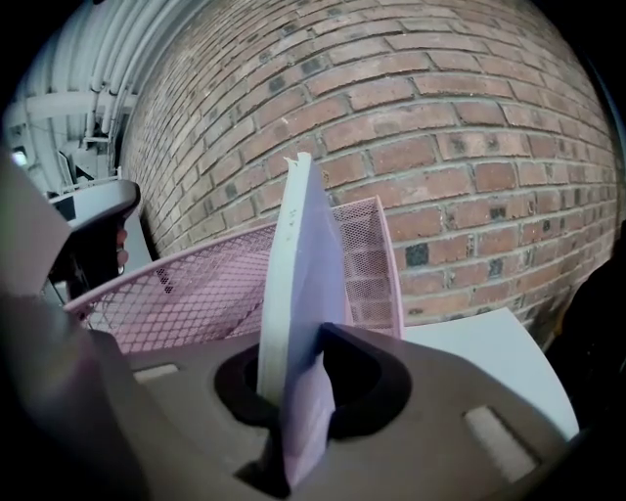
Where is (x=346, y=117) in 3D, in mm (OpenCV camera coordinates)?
(59, -226, 198)

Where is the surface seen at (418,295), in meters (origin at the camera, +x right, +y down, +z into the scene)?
(0.215, 0.090, 0.256)

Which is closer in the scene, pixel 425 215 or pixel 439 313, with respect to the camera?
pixel 425 215

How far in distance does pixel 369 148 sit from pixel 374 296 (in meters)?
0.276

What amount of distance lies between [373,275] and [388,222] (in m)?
0.105

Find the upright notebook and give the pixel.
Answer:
(298, 244)

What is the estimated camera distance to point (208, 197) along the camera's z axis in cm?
36.2

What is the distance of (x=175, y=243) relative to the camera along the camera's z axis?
535mm

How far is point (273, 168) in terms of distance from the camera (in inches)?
10.77

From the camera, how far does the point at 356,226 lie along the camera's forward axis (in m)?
0.258

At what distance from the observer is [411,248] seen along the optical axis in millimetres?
235

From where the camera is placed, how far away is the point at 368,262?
27.2 centimetres

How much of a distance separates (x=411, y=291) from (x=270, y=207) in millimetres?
340

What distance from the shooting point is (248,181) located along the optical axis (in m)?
0.303

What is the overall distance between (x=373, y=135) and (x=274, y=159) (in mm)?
189

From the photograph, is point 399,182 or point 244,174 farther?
point 244,174

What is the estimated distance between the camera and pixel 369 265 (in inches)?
10.73

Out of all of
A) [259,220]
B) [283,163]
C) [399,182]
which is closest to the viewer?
[399,182]
